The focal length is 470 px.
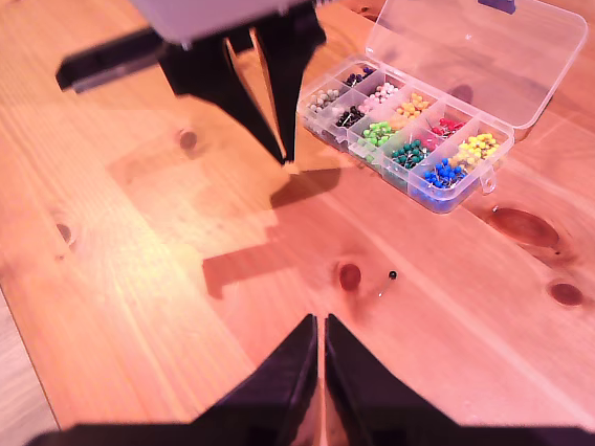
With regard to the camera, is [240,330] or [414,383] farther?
[240,330]

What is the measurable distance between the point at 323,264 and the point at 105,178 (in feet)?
0.54

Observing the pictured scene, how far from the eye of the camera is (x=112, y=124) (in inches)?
13.93

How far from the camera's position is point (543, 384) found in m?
0.20

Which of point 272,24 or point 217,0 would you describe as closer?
point 217,0

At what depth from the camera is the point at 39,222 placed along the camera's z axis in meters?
0.30

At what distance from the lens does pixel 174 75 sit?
217 mm

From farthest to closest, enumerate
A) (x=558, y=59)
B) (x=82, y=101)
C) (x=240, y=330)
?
(x=82, y=101) > (x=558, y=59) > (x=240, y=330)

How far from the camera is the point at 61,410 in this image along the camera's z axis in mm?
226

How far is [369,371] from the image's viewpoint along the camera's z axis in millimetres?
97

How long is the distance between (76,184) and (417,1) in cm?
29.5

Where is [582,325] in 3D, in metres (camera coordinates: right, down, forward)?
(0.127, 0.046, 0.208)

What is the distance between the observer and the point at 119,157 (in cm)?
33.0

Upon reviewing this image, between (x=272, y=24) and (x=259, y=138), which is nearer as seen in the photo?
(x=272, y=24)

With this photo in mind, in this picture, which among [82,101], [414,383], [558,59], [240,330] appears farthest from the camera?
[82,101]

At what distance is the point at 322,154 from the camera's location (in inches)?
11.81

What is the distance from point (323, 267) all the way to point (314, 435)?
0.08 meters

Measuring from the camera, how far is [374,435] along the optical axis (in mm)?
71

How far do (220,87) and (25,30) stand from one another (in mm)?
349

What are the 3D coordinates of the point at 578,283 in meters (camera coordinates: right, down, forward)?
(0.132, 0.028, 0.220)

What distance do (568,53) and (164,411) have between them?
330 mm

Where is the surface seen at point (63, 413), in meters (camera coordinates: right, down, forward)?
(-0.110, 0.089, 0.226)

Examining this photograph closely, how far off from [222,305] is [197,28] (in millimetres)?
143
